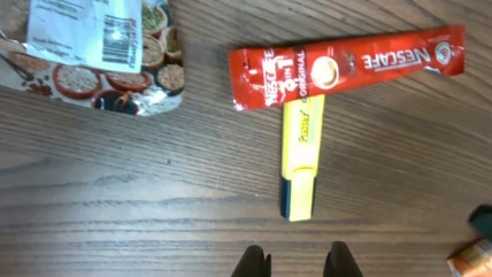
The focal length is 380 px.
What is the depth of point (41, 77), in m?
0.177
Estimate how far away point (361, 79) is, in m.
0.222
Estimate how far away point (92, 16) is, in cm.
16.4
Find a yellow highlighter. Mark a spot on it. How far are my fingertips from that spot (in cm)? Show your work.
Where the fingertips would meet: at (285, 265), depth ≈ 9.5 cm
Yellow highlighter: at (302, 110), depth ≈ 22.9 cm
Ahead = object depth - fingertip depth = 22.9 - 9.5 = 13.4 cm
Right of the fingertips ≈ 0.9 cm
Down from the fingertips ≈ -4.7 cm
Total distance = √(ahead² + right² + down²) = √(13.4² + 0.9² + (-4.7)²) = 14.2 cm
